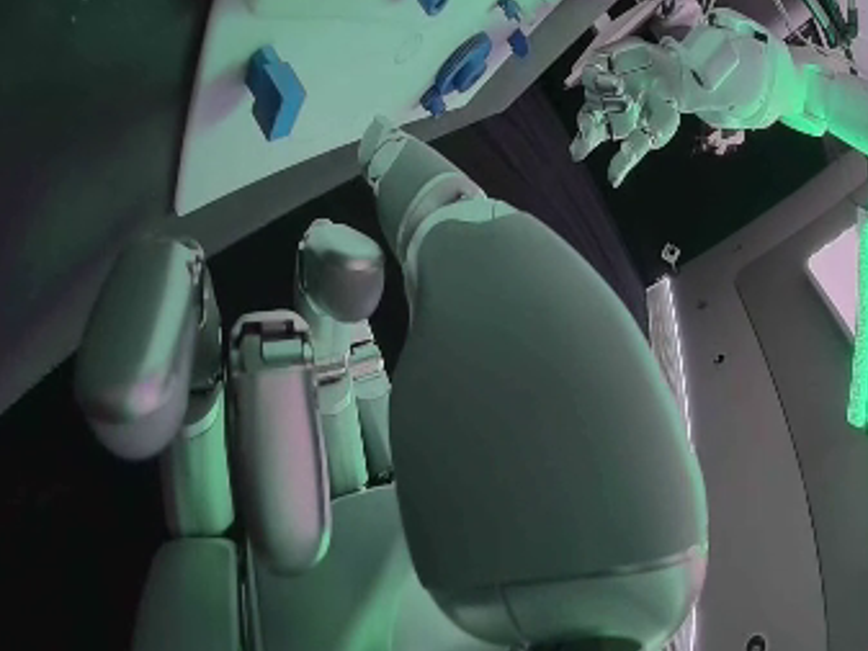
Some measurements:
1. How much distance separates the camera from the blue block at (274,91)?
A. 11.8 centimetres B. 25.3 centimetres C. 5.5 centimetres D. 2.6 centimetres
A
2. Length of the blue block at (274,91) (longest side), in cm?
2.9 centimetres.
